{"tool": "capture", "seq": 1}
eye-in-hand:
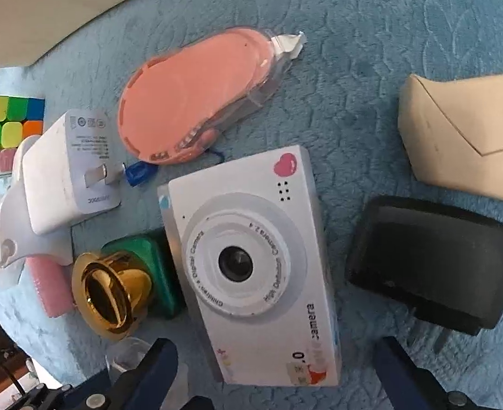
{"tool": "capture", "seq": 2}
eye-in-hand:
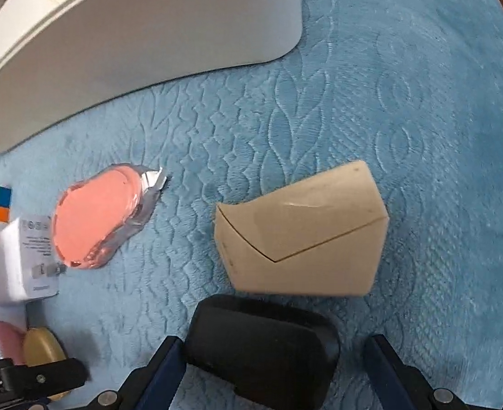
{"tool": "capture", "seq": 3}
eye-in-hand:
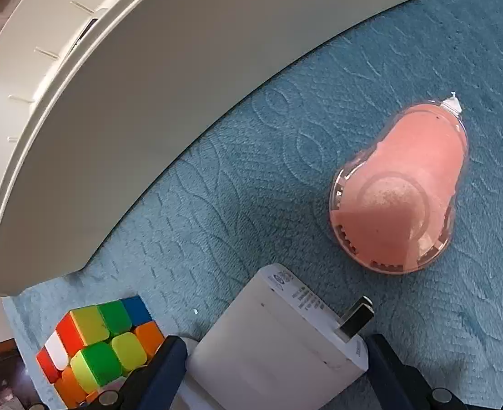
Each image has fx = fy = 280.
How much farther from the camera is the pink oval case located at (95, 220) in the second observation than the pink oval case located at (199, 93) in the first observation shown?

2.5 centimetres.

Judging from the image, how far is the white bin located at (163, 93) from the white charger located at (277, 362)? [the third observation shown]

9.6 centimetres.

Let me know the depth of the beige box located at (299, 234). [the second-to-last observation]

9.2 centimetres.

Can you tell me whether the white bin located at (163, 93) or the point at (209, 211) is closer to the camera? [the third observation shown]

The white bin located at (163, 93).

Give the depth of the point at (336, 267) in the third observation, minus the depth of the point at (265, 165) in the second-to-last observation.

-2.4 centimetres.

